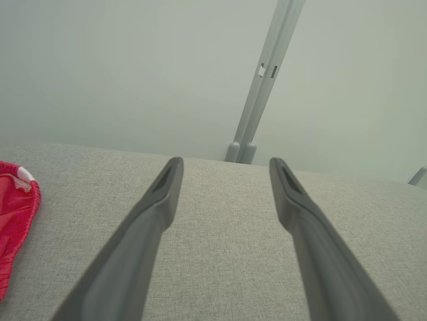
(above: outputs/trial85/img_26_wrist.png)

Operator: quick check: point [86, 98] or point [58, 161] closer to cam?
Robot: point [58, 161]
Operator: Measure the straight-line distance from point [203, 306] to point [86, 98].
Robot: 55.2 centimeters
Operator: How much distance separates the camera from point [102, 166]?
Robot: 29.3 centimeters
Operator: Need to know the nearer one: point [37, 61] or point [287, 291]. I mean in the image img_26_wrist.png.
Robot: point [287, 291]
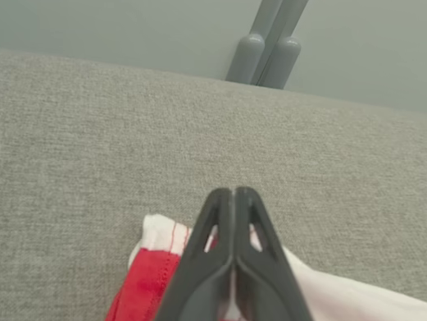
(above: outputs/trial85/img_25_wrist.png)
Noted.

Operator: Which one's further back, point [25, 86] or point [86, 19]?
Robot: point [86, 19]
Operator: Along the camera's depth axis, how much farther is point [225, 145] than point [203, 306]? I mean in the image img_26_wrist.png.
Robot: 51.6 centimeters
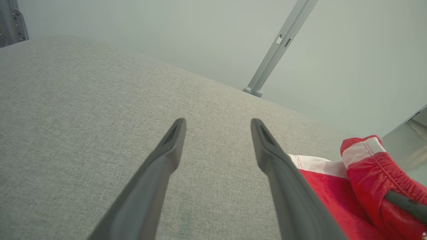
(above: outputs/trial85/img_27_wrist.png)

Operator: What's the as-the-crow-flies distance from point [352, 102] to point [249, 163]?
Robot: 86.5 centimeters
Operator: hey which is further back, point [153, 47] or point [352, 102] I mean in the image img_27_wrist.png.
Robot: point [352, 102]
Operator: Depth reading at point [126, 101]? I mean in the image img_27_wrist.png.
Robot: 23.5 centimeters
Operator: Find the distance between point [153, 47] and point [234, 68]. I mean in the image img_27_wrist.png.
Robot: 34.0 centimeters
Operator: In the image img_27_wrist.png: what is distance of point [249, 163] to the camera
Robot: 23.2 centimeters
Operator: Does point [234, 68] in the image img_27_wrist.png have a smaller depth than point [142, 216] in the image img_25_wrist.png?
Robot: no
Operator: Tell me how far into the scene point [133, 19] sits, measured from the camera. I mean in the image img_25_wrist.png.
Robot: 50.0 centimeters
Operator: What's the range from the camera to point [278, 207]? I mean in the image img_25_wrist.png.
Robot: 17.7 centimeters
